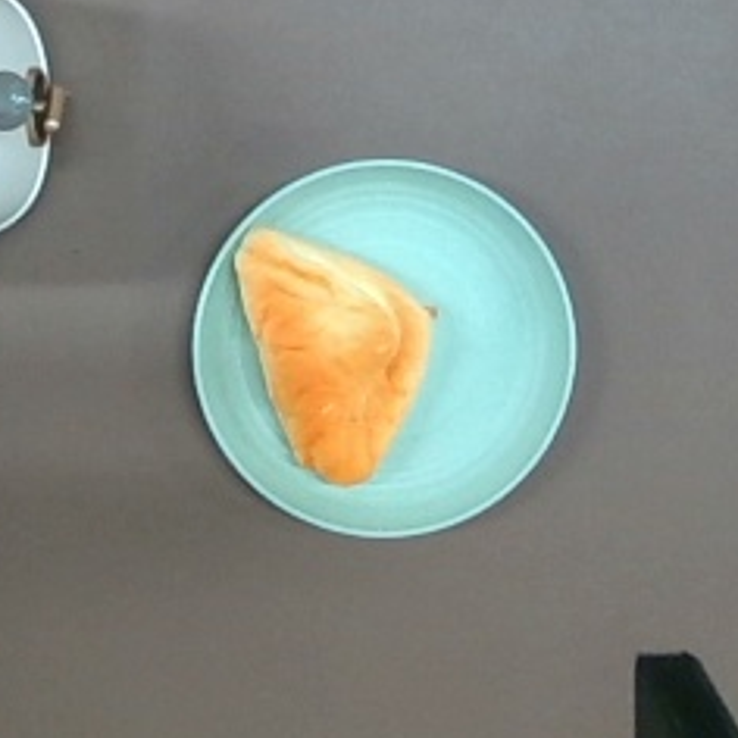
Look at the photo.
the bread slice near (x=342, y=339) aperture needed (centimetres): 9.4
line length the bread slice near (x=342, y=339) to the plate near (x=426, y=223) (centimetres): 8.2
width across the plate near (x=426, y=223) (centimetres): 20.0
